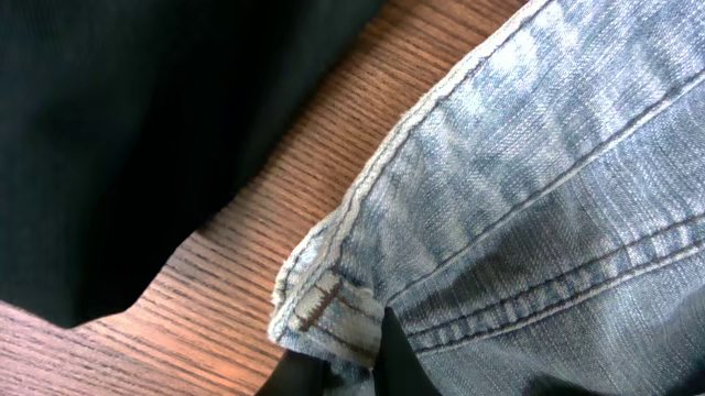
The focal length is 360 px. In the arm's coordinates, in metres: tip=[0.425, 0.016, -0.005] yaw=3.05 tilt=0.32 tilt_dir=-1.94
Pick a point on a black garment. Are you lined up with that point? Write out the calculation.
Black garment: at (155, 87)
Spot straight below the gripper: (349, 325)
Error right in the image ≈ -0.031 m
Error up in the image ≈ 0.056 m
Image right, in the arm's axes = (cos(yaw), sin(yaw)) = (cos(3.05), sin(3.05)) = (-0.996, 0.091)
Image up, in the arm's axes = (-sin(yaw), cos(yaw)) = (-0.091, -0.996)
Move = error right × image right + error up × image up = -0.031 × (-0.996, 0.091) + 0.056 × (-0.091, -0.996) = (0.026, -0.059) m
New position = tip + move = (0.425, 0.016) + (0.026, -0.059) = (0.451, -0.043) m
Length of the move = √(0.026² + (-0.059)²) = 0.064 m
Lined up (within 0.02 m)? 0.064 ≥ 0.02, so no
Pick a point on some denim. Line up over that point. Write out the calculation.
Denim: at (512, 229)
Spot straight below the gripper: (349, 325)
Error right in the image ≈ 0.045 m
Error up in the image ≈ 0.025 m
Image right, in the arm's axes = (cos(yaw), sin(yaw)) = (cos(3.05), sin(3.05)) = (-0.996, 0.091)
Image up, in the arm's axes = (-sin(yaw), cos(yaw)) = (-0.091, -0.996)
Move = error right × image right + error up × image up = 0.045 × (-0.996, 0.091) + 0.025 × (-0.091, -0.996) = (-0.047, -0.021) m
New position = tip + move = (0.425, 0.016) + (-0.047, -0.021) = (0.378, -0.005) m
Length of the move = √((-0.047)² + (-0.021)²) = 0.051 m
Lined up already (within 0.02 m)? 0.051 ≥ 0.02, so no
